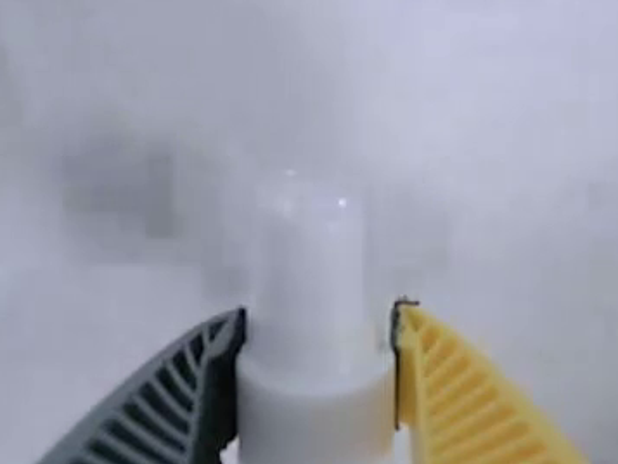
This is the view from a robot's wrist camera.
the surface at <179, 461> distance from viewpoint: 10 cm
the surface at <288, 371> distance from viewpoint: 12 cm
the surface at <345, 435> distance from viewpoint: 12 cm
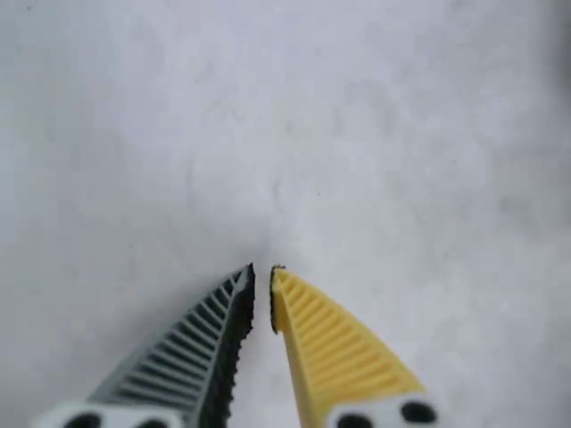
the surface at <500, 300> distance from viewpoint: 14 cm
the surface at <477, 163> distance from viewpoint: 15 cm
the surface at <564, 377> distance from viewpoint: 14 cm
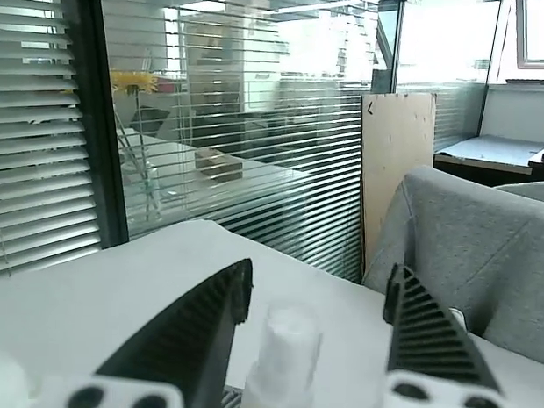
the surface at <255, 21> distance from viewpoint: 83 cm
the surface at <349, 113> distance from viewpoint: 111 cm
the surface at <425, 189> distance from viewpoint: 53 cm
